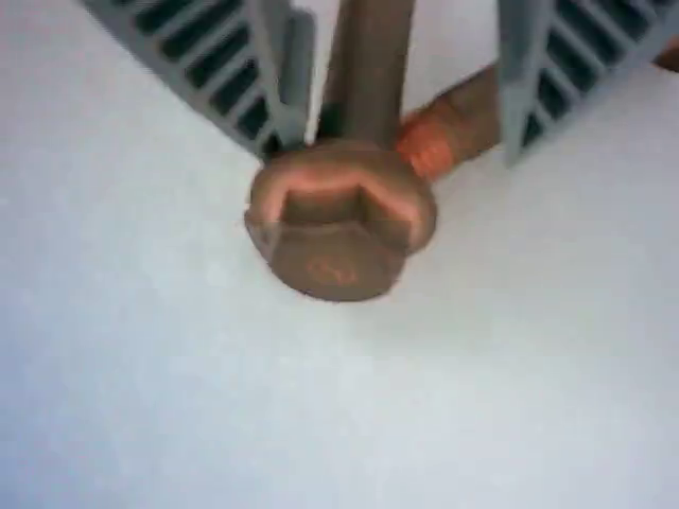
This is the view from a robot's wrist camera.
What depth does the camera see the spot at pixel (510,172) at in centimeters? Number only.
15.3
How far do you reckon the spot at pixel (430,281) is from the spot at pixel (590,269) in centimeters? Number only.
5.2
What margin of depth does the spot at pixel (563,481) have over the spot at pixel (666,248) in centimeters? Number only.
3.6
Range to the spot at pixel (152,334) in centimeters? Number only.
19.3
